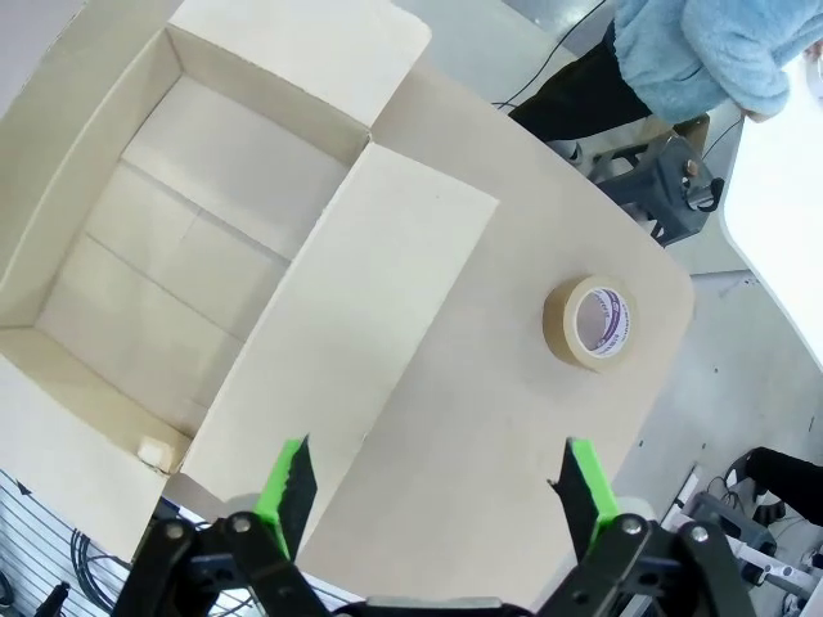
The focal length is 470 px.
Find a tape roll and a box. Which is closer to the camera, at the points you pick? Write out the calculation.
Tape roll: pixel (589, 311), depth: about 53.0 cm
Box: pixel (229, 270), depth: about 46.8 cm
Depths: 46.8 < 53.0
Closer to the camera: box
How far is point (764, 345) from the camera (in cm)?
158.7
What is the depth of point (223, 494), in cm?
36.5
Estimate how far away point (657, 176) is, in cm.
103.8
